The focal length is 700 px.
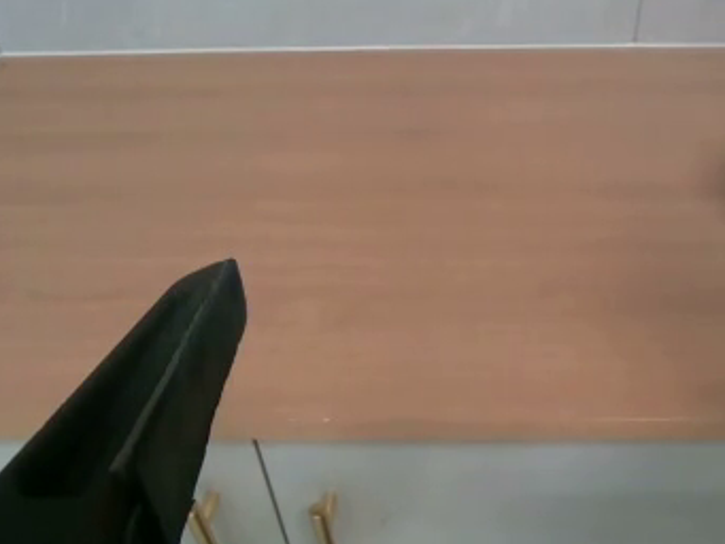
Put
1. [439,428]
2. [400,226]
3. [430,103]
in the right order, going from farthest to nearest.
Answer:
[430,103]
[400,226]
[439,428]

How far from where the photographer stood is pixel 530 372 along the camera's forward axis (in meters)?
0.41

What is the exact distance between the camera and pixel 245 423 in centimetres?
40.0

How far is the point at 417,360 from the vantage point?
42.8 centimetres

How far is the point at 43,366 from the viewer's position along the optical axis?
0.45 meters

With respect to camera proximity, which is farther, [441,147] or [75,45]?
[75,45]

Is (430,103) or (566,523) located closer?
(566,523)

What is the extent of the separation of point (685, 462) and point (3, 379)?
0.42 meters

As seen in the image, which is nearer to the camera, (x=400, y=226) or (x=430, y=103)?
(x=400, y=226)

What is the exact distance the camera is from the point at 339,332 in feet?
1.50

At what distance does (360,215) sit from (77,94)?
0.42 metres

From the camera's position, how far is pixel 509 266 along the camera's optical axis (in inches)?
19.58

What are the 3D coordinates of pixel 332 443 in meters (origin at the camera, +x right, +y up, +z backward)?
(-0.016, -0.098, -0.396)

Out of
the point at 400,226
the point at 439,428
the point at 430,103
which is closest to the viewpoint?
the point at 439,428

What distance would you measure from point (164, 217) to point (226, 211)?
0.05 metres

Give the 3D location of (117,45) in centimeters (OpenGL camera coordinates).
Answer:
(-29.2, 27.4, -90.1)

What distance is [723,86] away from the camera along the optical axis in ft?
2.39

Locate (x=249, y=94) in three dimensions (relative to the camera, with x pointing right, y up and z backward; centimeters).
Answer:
(-11.7, 19.0, -77.7)

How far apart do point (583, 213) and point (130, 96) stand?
0.51 m

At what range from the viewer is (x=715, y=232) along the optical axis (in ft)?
1.68

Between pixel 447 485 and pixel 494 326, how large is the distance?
10.6 cm

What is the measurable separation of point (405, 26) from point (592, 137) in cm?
30.3

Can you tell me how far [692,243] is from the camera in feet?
1.65
